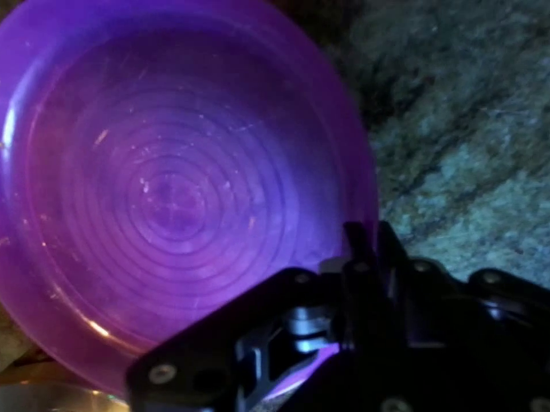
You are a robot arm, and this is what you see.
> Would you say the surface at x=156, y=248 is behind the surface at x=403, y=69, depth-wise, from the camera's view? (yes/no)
Yes.
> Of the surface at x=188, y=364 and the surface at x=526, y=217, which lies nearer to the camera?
The surface at x=188, y=364.
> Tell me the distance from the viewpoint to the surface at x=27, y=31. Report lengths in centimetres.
About 18.2 centimetres.
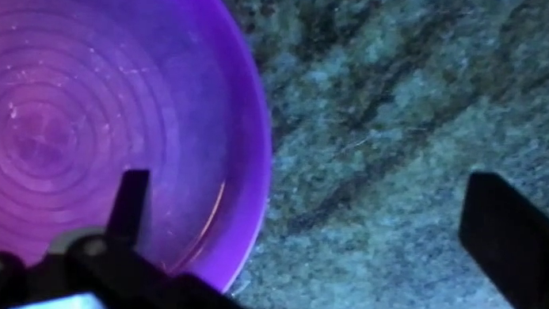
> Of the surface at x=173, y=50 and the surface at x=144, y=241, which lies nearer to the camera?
The surface at x=144, y=241.
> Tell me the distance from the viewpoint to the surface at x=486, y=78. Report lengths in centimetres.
About 21.6 centimetres.
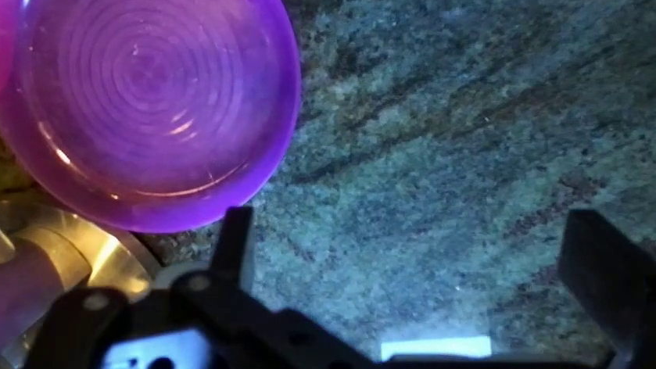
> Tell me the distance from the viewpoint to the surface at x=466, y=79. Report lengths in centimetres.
About 32.3 centimetres.
